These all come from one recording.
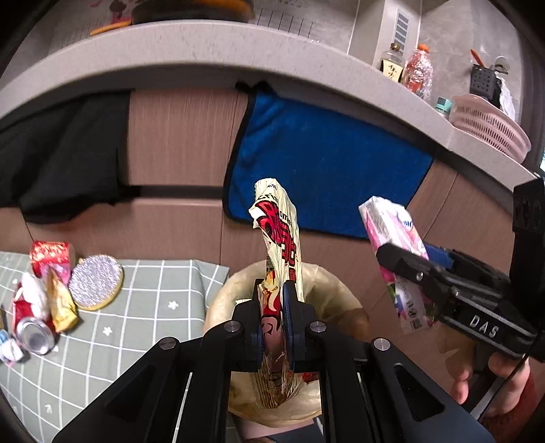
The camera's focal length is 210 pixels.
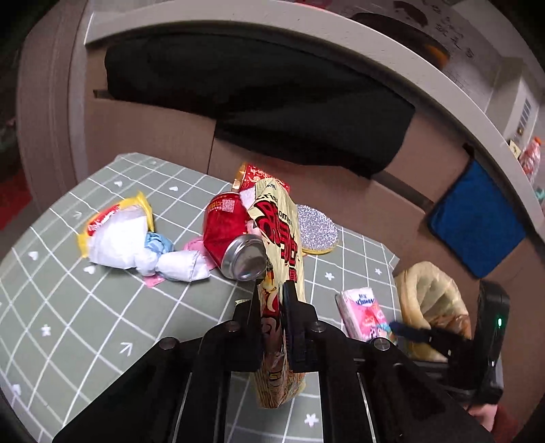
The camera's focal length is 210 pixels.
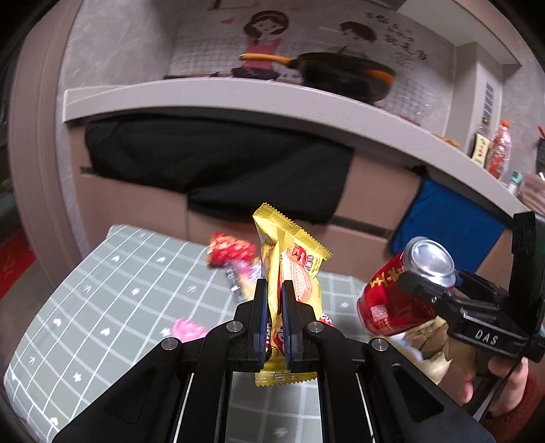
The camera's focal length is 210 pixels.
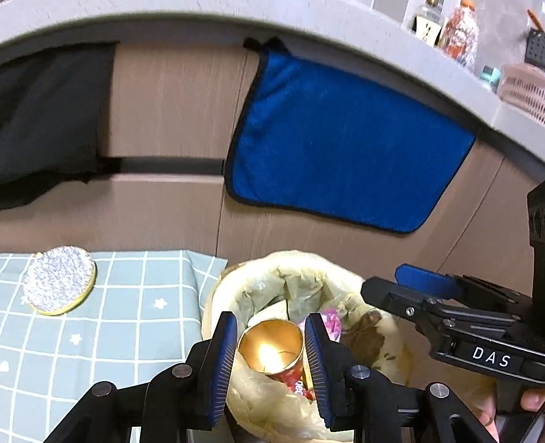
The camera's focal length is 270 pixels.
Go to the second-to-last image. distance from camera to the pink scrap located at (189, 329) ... 0.27 m
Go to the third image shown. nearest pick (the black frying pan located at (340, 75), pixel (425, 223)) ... Pixel (425, 223)
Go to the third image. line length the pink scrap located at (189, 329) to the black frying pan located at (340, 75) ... 0.64 m
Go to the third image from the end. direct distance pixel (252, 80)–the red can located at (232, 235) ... 0.24 m
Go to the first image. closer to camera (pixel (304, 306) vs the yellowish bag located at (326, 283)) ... Pixel (304, 306)
